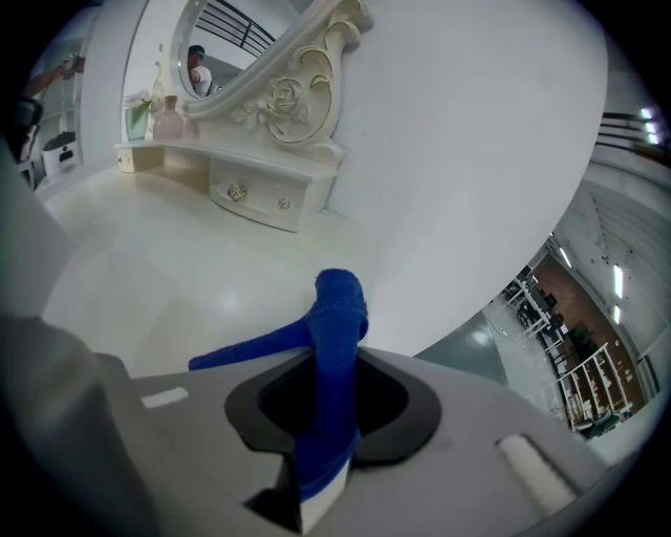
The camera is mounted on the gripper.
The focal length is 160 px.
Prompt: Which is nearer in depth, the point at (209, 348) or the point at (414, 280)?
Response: the point at (209, 348)

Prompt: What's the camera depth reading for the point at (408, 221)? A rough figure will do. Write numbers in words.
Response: twelve inches

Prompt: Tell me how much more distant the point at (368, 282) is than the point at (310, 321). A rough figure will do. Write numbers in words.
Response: five inches

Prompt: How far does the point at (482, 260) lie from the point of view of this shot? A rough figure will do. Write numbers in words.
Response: eleven inches

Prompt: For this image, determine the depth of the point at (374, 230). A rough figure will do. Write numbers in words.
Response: thirteen inches

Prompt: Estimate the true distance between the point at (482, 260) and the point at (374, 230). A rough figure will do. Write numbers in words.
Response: eleven inches

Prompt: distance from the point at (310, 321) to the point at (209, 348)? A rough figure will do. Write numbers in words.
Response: three inches

